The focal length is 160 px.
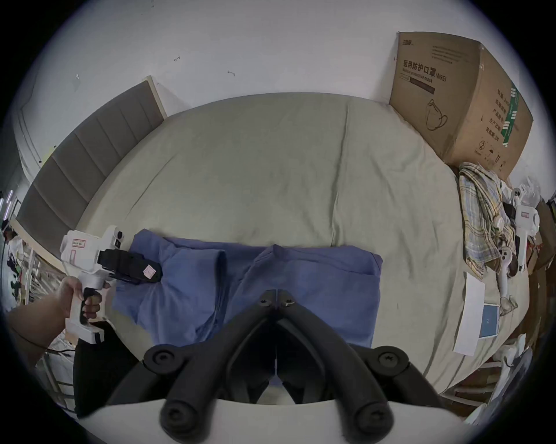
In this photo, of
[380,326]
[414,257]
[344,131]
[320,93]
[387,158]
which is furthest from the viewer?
[320,93]

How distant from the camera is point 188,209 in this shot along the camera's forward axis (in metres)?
0.299

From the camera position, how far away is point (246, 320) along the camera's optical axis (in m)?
0.069

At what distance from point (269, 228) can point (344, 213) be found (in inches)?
4.96

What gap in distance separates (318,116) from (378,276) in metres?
0.539

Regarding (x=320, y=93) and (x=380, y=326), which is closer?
(x=380, y=326)

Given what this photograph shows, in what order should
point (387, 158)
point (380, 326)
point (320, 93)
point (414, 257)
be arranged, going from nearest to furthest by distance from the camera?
point (380, 326) → point (414, 257) → point (387, 158) → point (320, 93)

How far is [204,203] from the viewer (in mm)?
303

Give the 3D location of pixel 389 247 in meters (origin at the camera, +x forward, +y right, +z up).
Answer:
(0.218, 0.175, -0.039)

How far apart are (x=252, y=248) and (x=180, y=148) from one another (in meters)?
0.477

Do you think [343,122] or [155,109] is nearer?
[343,122]

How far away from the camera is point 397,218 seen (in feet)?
0.802

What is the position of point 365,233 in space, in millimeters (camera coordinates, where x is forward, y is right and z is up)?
(236, 137, -18)

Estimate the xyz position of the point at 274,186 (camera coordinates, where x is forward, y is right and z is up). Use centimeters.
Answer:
(30.7, -0.7, 6.8)

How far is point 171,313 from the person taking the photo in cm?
18.7

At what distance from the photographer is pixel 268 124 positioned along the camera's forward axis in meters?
0.473

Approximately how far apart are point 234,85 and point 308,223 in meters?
0.990

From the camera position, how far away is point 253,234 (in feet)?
0.834

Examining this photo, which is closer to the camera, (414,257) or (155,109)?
(414,257)

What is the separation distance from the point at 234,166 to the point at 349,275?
0.320 metres

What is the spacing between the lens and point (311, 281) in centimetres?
19.7

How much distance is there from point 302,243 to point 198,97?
1.151 metres

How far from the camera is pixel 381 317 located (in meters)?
0.166
